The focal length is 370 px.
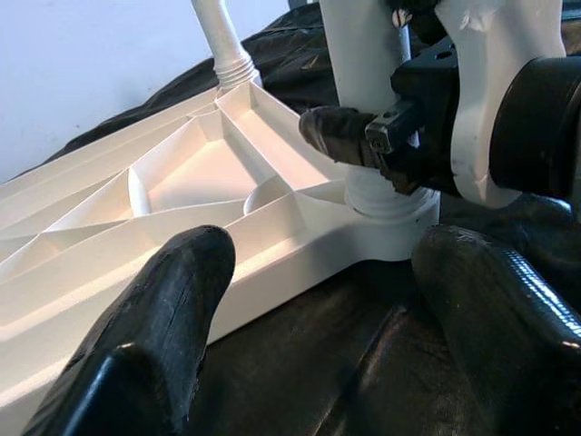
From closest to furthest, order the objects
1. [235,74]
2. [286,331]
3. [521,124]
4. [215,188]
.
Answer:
[521,124]
[286,331]
[215,188]
[235,74]

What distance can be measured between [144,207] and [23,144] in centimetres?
38.5

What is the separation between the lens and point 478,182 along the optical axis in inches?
5.34

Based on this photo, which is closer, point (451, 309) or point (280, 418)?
point (451, 309)

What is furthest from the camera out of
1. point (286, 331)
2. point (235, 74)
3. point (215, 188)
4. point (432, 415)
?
point (235, 74)

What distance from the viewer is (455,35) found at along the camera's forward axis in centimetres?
12.0

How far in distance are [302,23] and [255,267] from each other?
62.3 cm

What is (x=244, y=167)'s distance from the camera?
1.127 feet

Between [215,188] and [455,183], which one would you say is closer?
[455,183]

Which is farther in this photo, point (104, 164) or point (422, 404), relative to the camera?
point (104, 164)

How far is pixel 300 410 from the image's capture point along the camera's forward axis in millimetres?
168

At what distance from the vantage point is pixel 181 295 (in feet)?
0.228

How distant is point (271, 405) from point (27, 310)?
17.6cm

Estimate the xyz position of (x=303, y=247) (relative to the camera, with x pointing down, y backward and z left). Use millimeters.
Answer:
(17, -213, -5)

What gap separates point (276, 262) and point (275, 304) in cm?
2.7

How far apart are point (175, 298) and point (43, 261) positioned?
0.275m

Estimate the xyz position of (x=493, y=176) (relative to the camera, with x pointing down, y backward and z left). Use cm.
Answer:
(-1.5, -13.5, -7.3)

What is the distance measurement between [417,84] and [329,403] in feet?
0.463

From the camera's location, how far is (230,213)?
258mm

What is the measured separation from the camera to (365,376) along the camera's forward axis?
171 mm

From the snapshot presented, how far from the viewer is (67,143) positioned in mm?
598

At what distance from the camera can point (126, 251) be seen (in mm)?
265

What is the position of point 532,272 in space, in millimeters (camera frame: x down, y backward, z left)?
(10, -68, -44)
